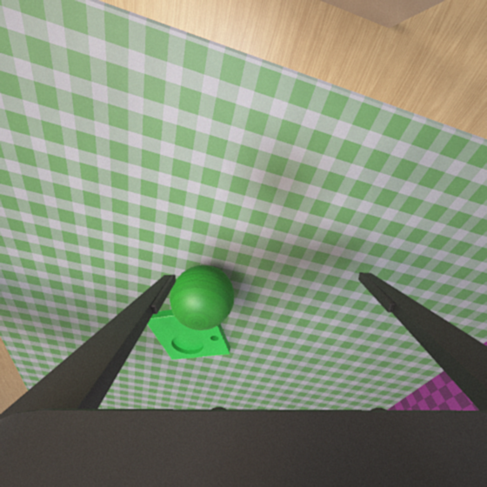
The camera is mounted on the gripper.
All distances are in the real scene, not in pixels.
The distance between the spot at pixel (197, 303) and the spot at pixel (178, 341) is 16.2 centimetres.
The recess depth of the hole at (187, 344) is 0.6 centimetres.
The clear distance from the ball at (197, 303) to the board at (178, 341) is 2.0 centimetres.
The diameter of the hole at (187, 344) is 4.6 centimetres.
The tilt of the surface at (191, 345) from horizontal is 2 degrees.
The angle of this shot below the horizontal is 57 degrees.
